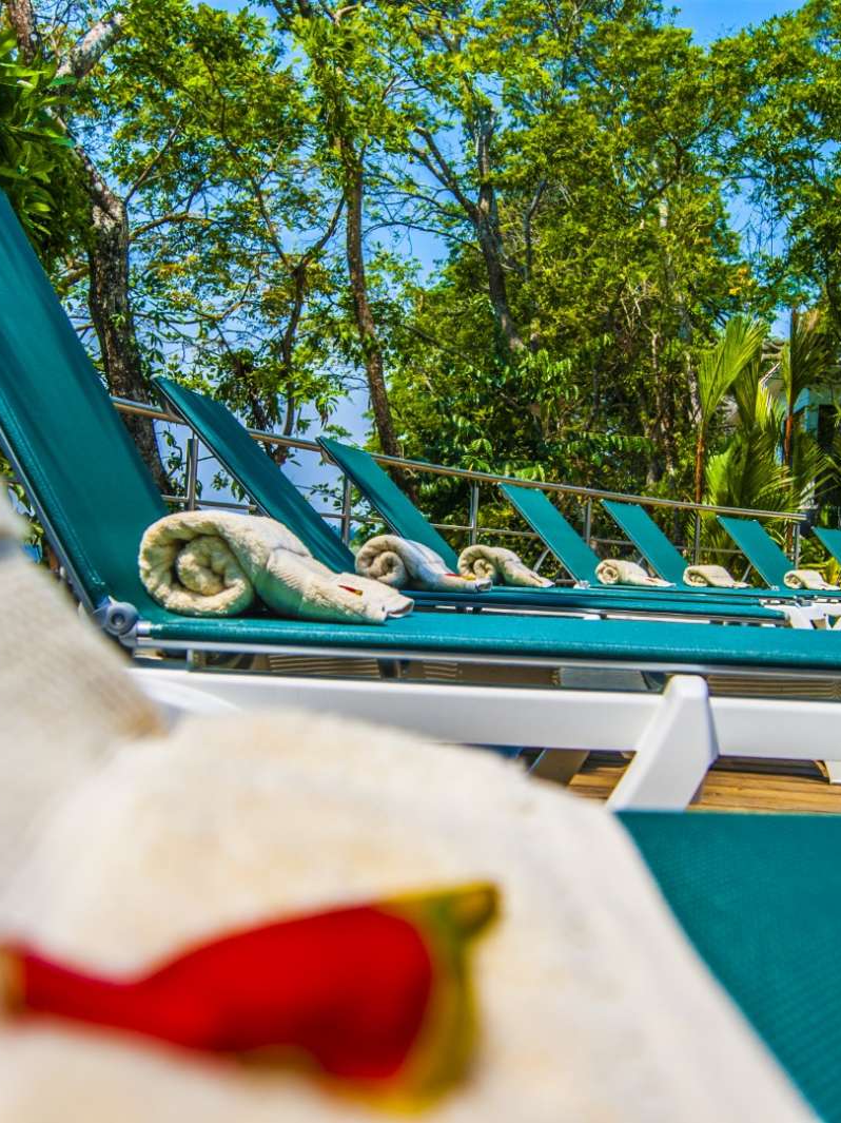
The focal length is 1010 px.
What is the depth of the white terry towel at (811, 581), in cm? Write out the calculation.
Opposite edges: (783, 581), (838, 585)
Physical size ≈ 36.6 cm
Size in pixels = √((838 − 783)² + (585 − 581)²) = 55 px
Distance = focal length × physical size ÷ size in pixels = 1010 × 36.6 ÷ 55 = 672.1 cm
